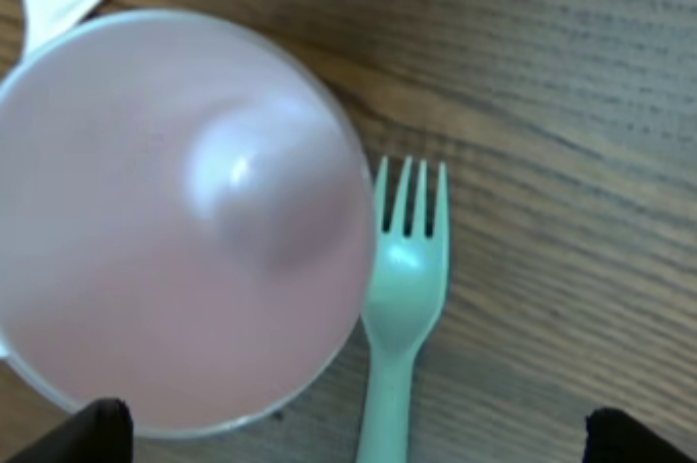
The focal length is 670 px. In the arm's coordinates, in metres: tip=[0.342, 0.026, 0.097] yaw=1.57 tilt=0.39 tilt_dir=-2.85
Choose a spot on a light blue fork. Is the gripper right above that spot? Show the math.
Light blue fork: at (408, 283)
Going straight down, the gripper lands at: (399, 287)
Gap right in the picture ≈ 0.002 m
Gap up in the picture ≈ 0.001 m
Picture right, in the arm's axes = (cos(yaw), sin(yaw)) = (cos(1.57), sin(1.57)) = (0.001, 1.000)
Picture up, in the arm's axes = (-sin(yaw), cos(yaw)) = (-1.000, 0.001)
Move = gap right × picture right + gap up × picture up = 0.002 × (0.001, 1.000) + 0.001 × (-1.000, 0.001) = (-0.001, 0.002) m
Target = tip + move = (0.342, 0.026) + (-0.001, 0.002) = (0.341, 0.028) m
Length of the move = √((-0.001)² + 0.002²) = 0.002 m
Lined up (within 0.02 m)? 0.002 < 0.02, so yes
